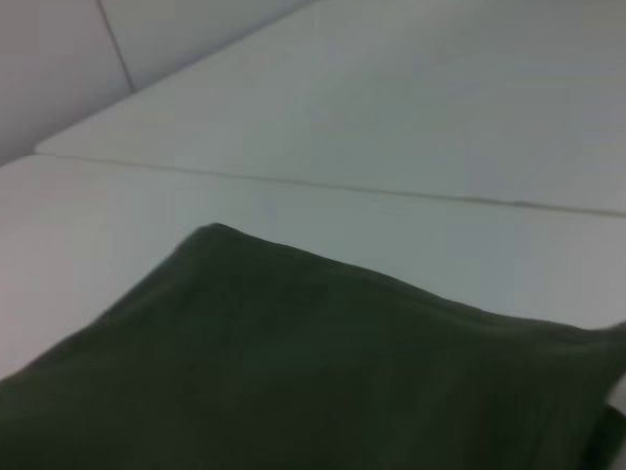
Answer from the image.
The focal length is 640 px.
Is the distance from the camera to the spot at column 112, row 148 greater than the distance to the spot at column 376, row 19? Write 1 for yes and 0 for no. 0
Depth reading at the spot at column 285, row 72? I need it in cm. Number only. 78.7
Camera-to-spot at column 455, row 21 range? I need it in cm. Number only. 78.7
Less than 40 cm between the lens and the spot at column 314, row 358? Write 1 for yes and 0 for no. 1
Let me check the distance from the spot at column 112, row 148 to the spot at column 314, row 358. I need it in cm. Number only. 47.6
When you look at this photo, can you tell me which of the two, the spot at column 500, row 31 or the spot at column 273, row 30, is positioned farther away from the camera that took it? spot at column 273, row 30
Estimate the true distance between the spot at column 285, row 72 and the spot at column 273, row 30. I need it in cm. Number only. 26.3
